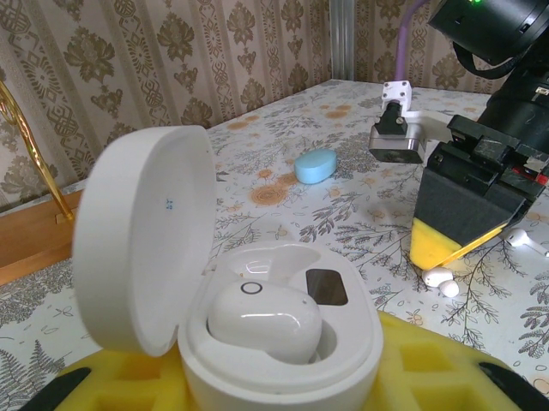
How far away from the viewer does the stemmed earbud near (525,241) sit (inches)? Round it. Leave out the unit.

11

How far does point (297,19) lie from the point of view of this shot (inches)? Round it. Leave out the unit.

28

how far is it the seated earbud near (264,324) to the stemmed earbud near (525,241)
Measure in inches. Round it. Leave out the unit.

12

Please report the distance between the lens and the charging case near (343,342). Measure in inches. Round it. Leave out the unit.

2

how far is it the charging case near (343,342) to point (483,222)
Measure in inches. Round it. Leave out the unit.

7

Point (483,222) is how far from the camera (inches)? Round it. Leave out the unit.

8

